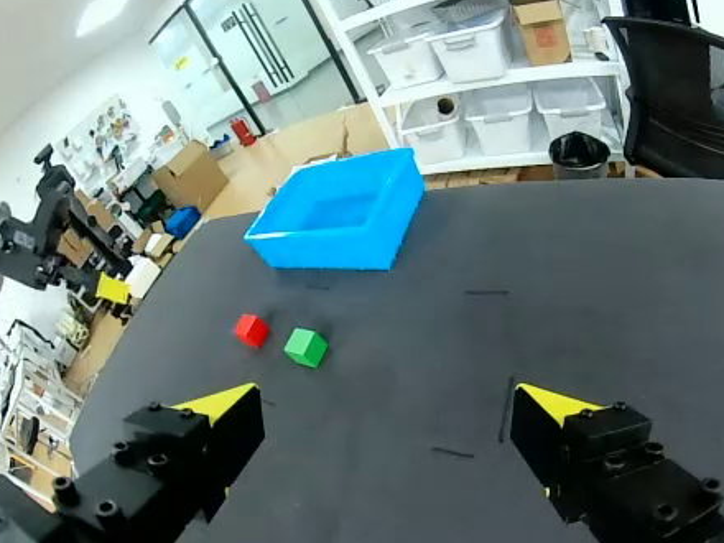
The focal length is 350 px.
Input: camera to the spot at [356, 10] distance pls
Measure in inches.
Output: About 100.1 inches from the camera.
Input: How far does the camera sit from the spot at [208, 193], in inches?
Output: Approximately 120.3 inches.
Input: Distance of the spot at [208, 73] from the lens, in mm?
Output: Depth: 3479 millimetres.
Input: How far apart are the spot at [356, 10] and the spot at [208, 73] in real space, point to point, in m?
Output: They're about 2.060 metres apart.
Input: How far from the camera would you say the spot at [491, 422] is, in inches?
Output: It's roughly 9.6 inches from the lens.
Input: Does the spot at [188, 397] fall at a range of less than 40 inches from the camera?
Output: yes
